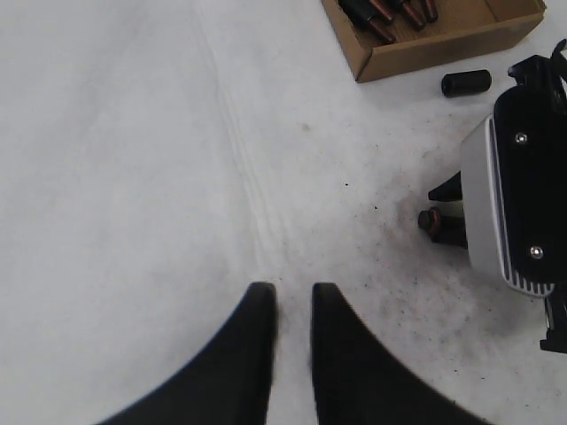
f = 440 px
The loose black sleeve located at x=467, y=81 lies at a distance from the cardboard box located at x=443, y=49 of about 3.2 centimeters.
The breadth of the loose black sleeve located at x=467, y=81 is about 1.9 centimeters.
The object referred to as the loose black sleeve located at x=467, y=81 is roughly 3.8 centimeters long.
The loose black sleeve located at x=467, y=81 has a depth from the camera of 34.7 centimeters.
